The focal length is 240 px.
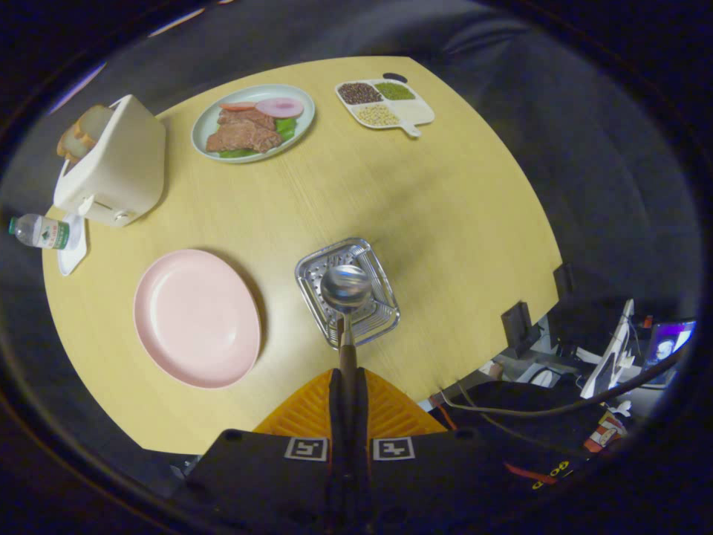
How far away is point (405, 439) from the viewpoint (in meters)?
0.059

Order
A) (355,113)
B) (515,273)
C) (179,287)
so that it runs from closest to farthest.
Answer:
(179,287) → (355,113) → (515,273)

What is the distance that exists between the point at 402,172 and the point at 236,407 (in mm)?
491

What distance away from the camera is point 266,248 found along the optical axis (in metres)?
0.311

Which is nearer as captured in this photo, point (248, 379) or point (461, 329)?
point (248, 379)

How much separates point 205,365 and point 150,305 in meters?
0.133

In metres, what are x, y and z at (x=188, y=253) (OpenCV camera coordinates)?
(-0.222, -0.024, 0.267)

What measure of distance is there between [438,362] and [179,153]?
23.02 inches

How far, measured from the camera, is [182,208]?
0.948 feet

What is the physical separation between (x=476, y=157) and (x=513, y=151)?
136 mm

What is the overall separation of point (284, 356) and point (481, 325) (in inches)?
12.13

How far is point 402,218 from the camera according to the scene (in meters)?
0.346

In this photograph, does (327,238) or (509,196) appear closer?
(327,238)

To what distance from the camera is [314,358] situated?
30.6cm

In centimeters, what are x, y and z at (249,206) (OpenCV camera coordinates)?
(-15.0, -10.0, 31.0)

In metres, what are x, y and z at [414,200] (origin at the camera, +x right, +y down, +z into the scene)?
(0.088, -0.118, 0.352)

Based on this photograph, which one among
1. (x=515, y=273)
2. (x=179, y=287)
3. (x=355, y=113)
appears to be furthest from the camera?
(x=515, y=273)

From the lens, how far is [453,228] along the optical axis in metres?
0.358

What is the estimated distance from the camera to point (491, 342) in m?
0.349

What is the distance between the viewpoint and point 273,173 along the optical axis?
31.9cm

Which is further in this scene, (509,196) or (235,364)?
(509,196)

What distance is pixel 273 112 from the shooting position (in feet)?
0.966

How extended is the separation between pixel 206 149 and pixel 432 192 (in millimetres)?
364
